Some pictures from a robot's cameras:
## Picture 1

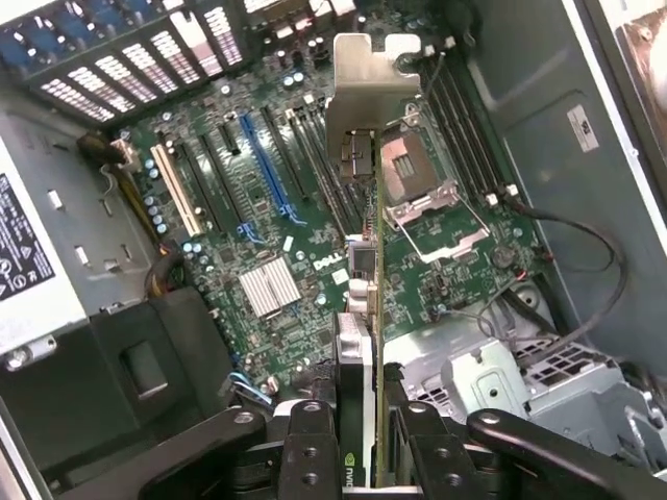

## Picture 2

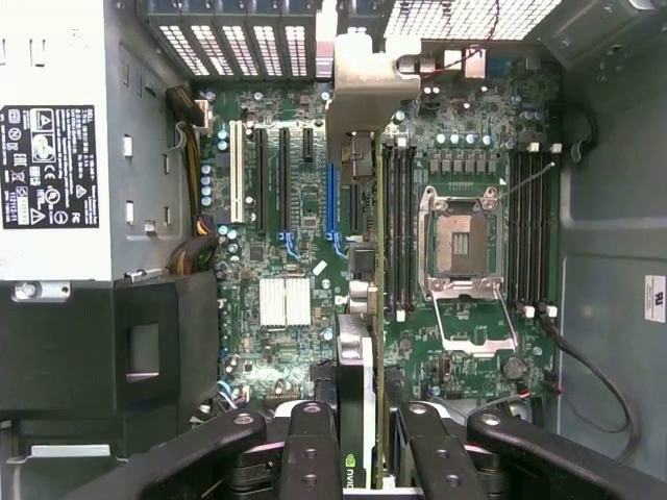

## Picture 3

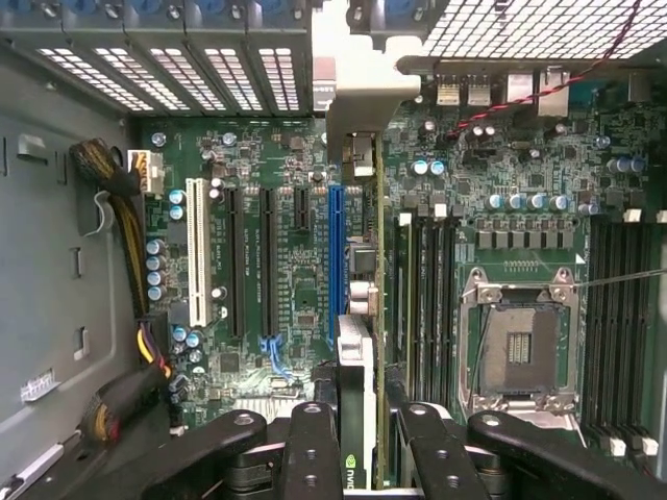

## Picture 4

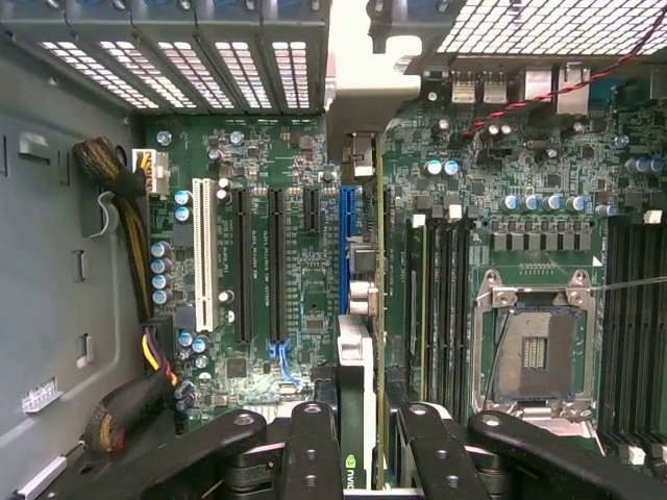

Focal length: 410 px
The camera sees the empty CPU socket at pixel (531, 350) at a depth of 252 mm.
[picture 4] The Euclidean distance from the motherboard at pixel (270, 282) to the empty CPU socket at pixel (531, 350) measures 166 mm.
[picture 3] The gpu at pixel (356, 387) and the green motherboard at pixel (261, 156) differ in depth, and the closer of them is the gpu.
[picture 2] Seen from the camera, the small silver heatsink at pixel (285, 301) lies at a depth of 363 mm.
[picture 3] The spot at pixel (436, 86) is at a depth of 233 mm.
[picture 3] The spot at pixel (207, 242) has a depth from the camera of 243 mm.
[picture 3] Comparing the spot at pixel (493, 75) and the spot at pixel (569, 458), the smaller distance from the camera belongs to the spot at pixel (569, 458).
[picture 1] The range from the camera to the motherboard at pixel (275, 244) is 377 mm.
